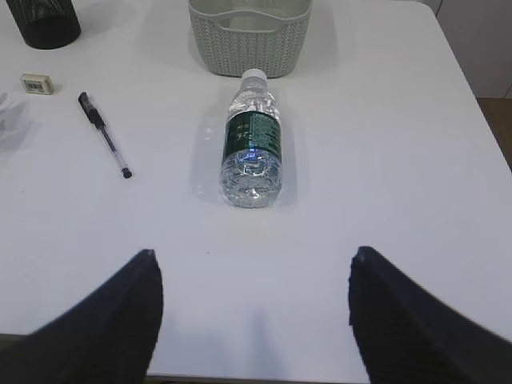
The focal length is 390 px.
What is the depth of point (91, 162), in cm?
43.3
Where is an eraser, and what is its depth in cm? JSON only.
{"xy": [38, 83], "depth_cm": 48.8}
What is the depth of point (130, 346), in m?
0.092
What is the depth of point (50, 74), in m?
0.527
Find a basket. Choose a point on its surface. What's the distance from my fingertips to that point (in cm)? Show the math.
Where the fingertips would meet: pixel (253, 259), depth ≈ 12.1 cm
Basket: pixel (250, 39), depth ≈ 47.1 cm
Forward = object depth - fingertip depth = 47.1 - 12.1 = 35.0 cm
Right of the fingertips ≈ -0.7 cm
Down from the fingertips ≈ -19.0 cm
Straight-line distance = √(forward² + right² + down²) = √(35.0² + (-0.7)² + (-19.0)²) = 39.8 cm
